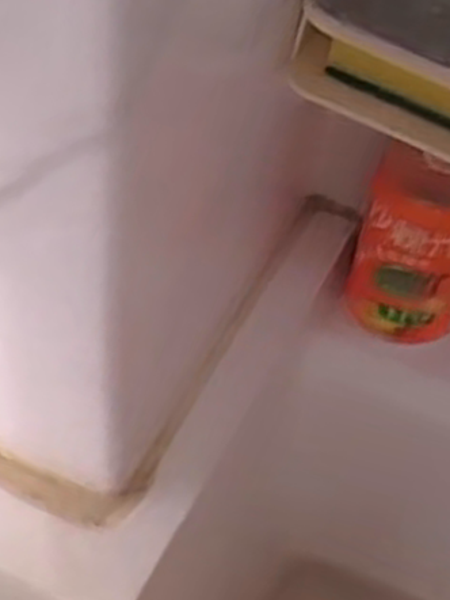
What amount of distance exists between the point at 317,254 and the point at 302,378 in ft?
0.221

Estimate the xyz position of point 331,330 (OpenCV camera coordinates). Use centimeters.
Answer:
(5.7, 1.6, 58.2)

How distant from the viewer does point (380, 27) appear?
0.411 metres

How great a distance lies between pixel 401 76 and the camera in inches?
17.16

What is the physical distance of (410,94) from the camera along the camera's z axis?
0.444 meters

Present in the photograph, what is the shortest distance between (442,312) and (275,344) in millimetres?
87

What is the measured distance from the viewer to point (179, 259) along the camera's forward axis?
1.739ft

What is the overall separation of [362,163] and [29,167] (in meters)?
0.280

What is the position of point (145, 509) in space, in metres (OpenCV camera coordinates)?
(-0.035, 0.091, 0.474)

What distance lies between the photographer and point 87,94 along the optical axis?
1.065ft

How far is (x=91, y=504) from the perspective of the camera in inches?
18.80

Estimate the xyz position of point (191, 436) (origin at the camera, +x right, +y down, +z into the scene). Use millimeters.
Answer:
(-17, 70, 559)

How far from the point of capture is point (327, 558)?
66.6cm

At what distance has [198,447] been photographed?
558mm

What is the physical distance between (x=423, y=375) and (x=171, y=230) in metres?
0.159

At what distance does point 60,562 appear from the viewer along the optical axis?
0.462 m

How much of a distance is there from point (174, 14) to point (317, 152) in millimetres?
170

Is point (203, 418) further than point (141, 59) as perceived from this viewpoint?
Yes

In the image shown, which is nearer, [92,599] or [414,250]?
[92,599]

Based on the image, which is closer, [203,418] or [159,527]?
[159,527]

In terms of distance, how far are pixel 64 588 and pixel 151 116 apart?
8.21 inches
